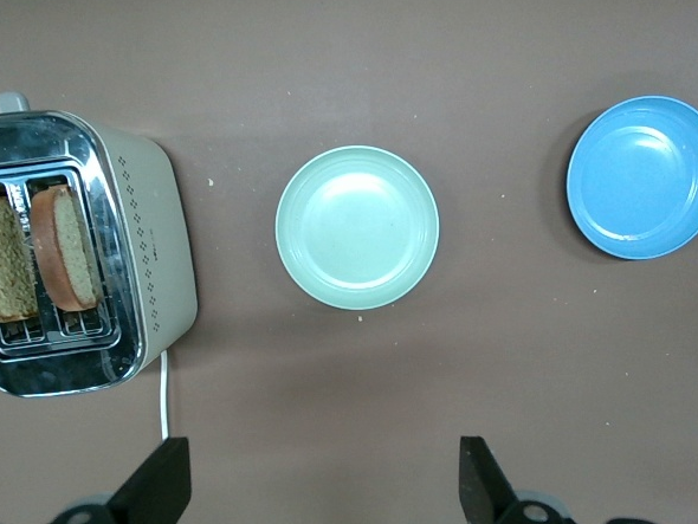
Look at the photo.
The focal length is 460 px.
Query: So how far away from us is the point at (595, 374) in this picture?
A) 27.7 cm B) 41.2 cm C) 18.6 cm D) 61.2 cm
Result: D
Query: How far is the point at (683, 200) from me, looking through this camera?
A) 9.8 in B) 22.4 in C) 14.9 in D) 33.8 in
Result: B
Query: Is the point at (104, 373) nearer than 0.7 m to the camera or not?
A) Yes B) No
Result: A
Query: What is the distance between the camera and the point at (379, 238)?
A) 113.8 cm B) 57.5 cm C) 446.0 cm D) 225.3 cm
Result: B
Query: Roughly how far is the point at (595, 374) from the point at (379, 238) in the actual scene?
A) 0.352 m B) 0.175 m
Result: A
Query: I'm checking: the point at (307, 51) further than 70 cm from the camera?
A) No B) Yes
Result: A
